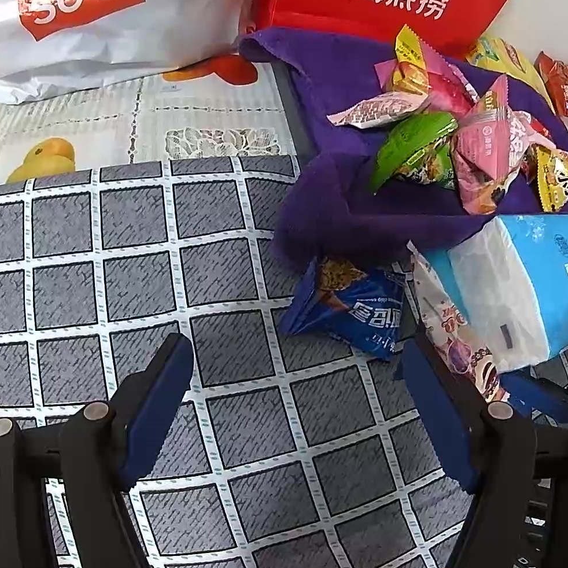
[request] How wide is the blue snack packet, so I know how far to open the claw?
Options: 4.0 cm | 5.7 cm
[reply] 4.0 cm
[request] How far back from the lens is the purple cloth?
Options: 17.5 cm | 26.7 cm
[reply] 17.5 cm
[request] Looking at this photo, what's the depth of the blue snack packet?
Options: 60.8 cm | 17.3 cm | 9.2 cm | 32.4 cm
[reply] 17.3 cm
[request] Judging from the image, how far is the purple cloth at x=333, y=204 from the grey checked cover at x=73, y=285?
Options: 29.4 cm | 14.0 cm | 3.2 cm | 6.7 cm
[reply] 14.0 cm
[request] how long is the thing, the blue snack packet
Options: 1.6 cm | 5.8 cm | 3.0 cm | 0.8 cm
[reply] 5.8 cm
